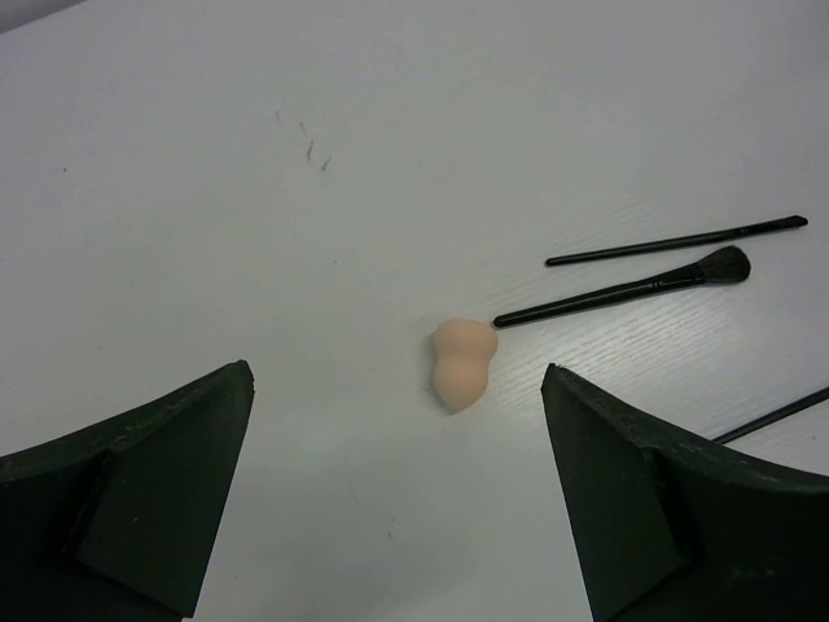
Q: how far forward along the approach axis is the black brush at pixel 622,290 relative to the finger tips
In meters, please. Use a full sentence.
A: Only counting the approach direction, the black brush at pixel 622,290 is forward of the fingertip plane by 0.141 m.
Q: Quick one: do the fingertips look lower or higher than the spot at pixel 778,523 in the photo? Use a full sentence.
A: In the photo, the fingertips appear higher than the spot at pixel 778,523.
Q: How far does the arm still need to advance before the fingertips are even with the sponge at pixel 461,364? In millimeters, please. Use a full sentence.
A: Ignoring sideways offset, the sponge at pixel 461,364 is ahead of the fingertips along the gripper's pointing direction by 90 mm.
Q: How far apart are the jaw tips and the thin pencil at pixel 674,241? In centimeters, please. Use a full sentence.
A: The straight-line distance between the gripper tips and the thin pencil at pixel 674,241 is 27.0 cm.
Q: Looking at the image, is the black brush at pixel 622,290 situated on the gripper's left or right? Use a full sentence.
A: Horizontally, the black brush at pixel 622,290 is offset from the gripper to the right.
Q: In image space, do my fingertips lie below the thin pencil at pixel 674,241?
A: Yes.
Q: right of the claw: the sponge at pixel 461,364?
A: yes
